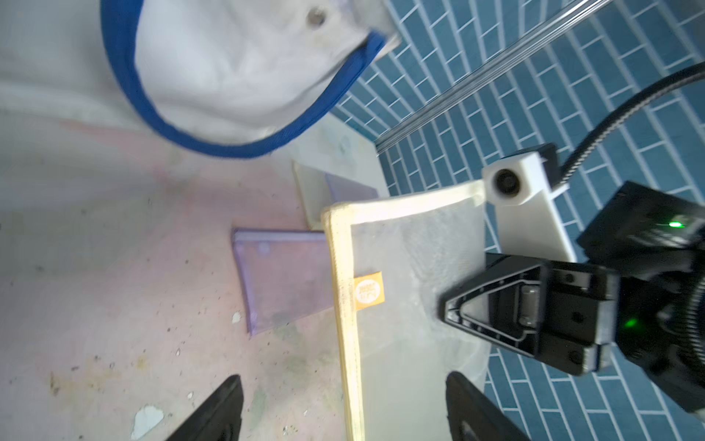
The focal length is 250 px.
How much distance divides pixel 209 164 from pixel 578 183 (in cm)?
73.5

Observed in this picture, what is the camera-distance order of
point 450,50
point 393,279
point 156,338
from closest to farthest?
point 393,279
point 156,338
point 450,50

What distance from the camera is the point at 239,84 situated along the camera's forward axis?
190mm

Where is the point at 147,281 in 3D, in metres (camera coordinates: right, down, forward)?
(-0.174, 0.038, 0.218)

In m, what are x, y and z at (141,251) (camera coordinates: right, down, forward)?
(-0.181, 0.013, 0.221)

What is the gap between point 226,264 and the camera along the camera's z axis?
278 millimetres

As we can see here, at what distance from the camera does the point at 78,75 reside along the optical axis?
17.9 centimetres

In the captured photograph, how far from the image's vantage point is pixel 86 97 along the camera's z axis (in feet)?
0.645

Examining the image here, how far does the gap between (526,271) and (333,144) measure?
1.559 ft

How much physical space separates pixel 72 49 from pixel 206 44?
0.090 m

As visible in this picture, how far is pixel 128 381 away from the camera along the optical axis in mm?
189

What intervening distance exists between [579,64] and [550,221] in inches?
25.89

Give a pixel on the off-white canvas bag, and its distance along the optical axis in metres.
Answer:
(228,76), 0.181 metres

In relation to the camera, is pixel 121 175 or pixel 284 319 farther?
pixel 284 319

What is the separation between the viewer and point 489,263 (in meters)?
0.191

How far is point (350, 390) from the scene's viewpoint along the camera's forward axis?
14.2cm

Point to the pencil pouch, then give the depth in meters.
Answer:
[404,298], 0.153 meters

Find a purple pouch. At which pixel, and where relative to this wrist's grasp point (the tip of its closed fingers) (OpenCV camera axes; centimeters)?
[282, 282], offset (-8.3, 0.9, 23.5)

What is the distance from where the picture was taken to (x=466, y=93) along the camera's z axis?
0.695 metres

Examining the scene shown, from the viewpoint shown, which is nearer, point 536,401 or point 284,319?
point 284,319
